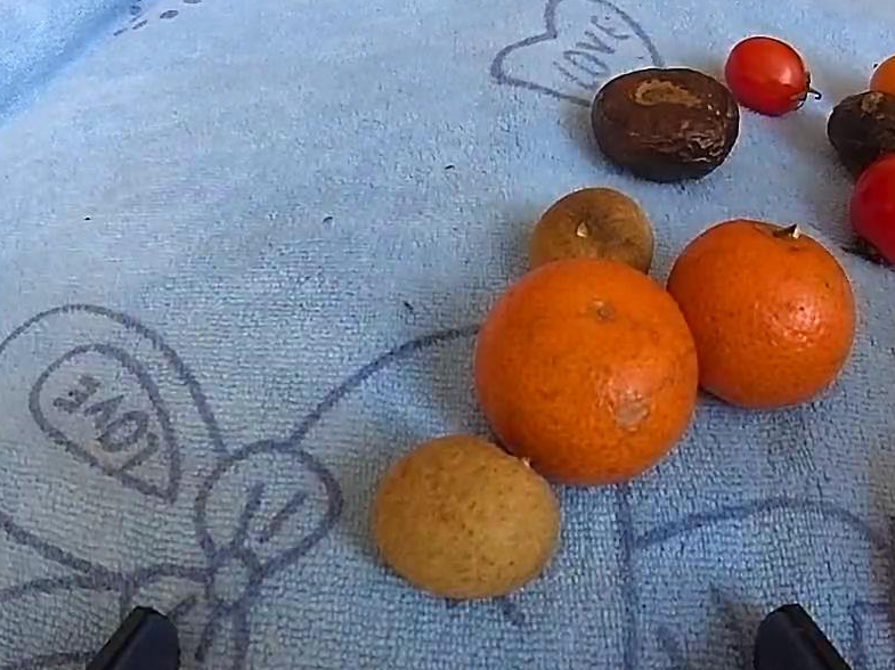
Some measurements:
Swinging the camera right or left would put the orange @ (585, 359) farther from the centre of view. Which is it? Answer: left
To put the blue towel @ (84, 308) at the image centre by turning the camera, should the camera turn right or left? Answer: left
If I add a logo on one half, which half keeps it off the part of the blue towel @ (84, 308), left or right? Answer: right
